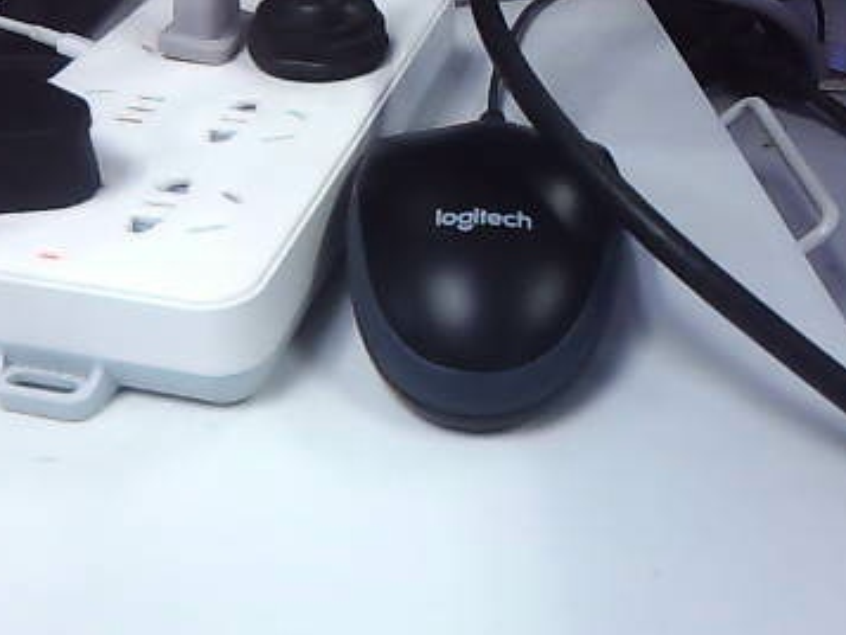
Which side of the white power strip do I nudge, right or left, so it ends up closer to the middle of the image? -> left
If the image were flipped so that up becomes down, which side of the white power strip would the black Logitech mouse be on, left or right? -> right
